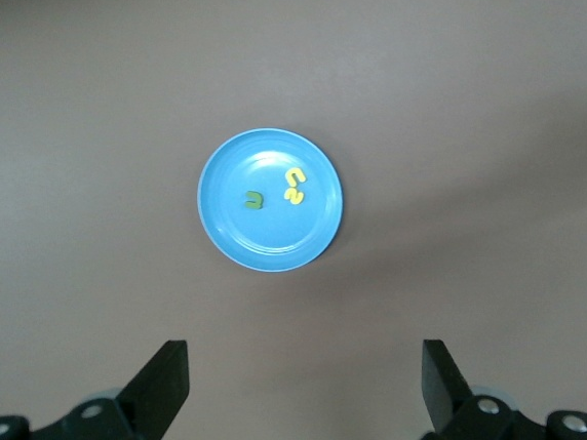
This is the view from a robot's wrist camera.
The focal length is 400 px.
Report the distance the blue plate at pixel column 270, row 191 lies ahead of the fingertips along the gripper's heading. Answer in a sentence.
Depth-wise, along the approach, the blue plate at pixel column 270, row 191 lies in front of the fingers by 39.3 cm.
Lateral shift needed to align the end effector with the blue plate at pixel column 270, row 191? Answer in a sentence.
The sideways correction needed to align the end effector with the blue plate at pixel column 270, row 191 is 7.5 cm to the left.
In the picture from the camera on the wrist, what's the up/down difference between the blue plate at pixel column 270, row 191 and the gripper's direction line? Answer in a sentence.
According to the wrist camera, the blue plate at pixel column 270, row 191 sits relative to the claw's center line at 3.8 cm up.
